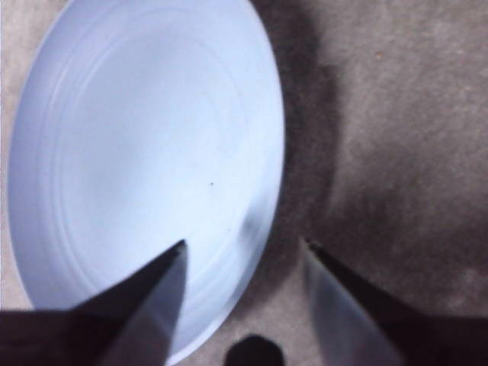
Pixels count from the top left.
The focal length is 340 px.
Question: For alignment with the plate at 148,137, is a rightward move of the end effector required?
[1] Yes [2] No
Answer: 2

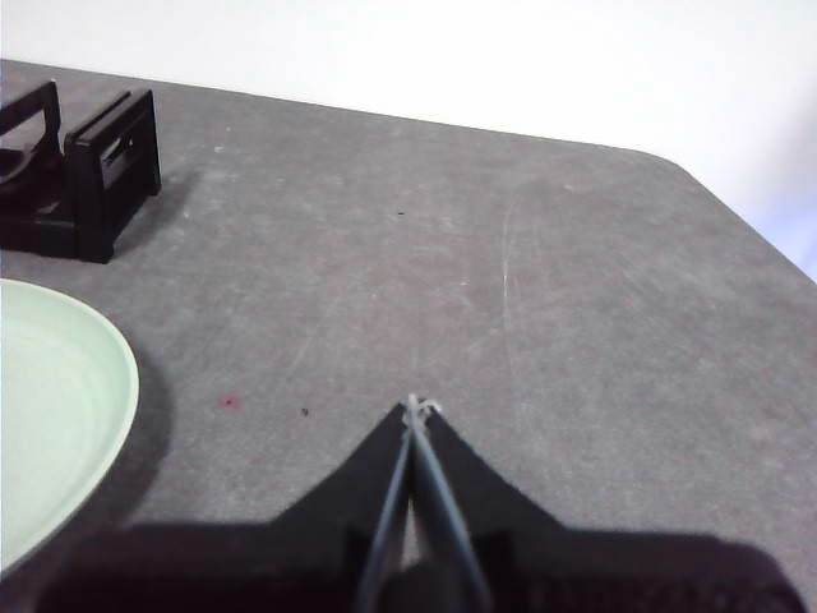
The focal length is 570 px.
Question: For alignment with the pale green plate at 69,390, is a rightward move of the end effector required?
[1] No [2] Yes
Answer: 1

